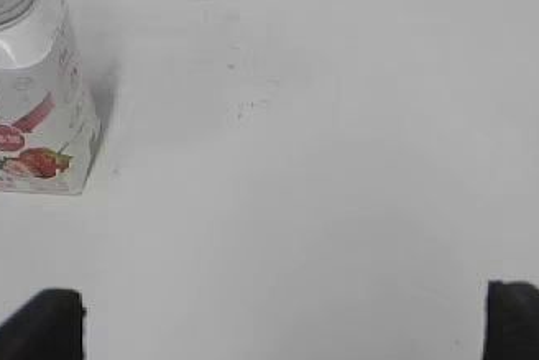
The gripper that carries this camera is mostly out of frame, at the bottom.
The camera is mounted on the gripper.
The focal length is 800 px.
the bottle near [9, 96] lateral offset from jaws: 0.12 m left
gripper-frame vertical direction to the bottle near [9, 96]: down
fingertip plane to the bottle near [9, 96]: 0.24 m
